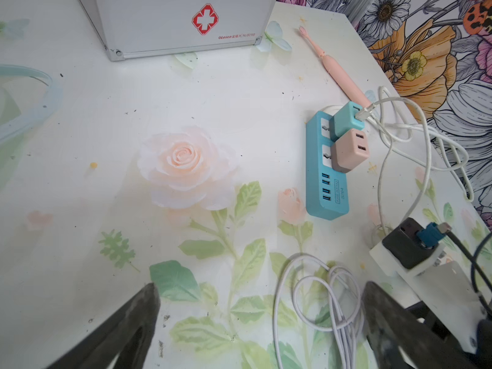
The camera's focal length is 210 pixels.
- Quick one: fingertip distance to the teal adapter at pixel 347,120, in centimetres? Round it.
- That's about 27 centimetres.
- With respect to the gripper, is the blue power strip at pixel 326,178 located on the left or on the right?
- Looks like right.
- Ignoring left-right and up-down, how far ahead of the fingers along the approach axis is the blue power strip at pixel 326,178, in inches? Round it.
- About 8 inches.
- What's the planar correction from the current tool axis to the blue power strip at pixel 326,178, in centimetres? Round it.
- The gripper should go 9 centimetres to the right and 4 centimetres down.
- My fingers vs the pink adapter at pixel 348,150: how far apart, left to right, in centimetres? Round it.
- 11 centimetres to the right.
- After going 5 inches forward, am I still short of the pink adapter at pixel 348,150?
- Yep.
